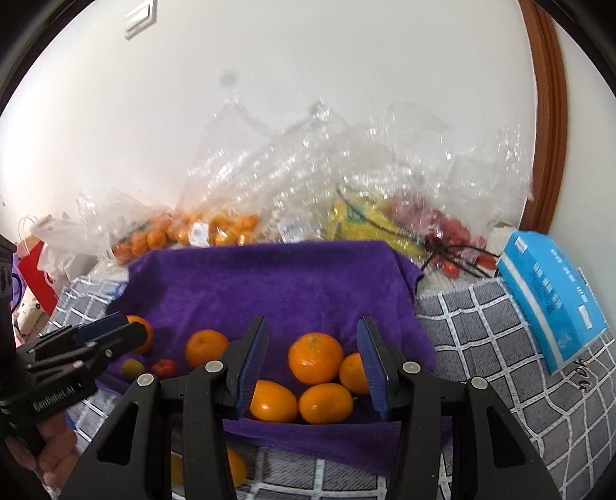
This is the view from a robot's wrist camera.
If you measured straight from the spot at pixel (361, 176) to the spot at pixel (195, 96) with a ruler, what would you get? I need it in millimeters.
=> 321 millimeters
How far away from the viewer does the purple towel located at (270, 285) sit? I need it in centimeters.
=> 27.2 centimeters
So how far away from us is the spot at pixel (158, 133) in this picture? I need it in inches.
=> 13.3 inches
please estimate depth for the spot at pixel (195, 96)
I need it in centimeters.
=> 30.1 centimeters
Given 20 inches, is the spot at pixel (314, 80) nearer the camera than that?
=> Yes
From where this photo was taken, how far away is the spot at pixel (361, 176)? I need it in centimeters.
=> 27.8 centimeters
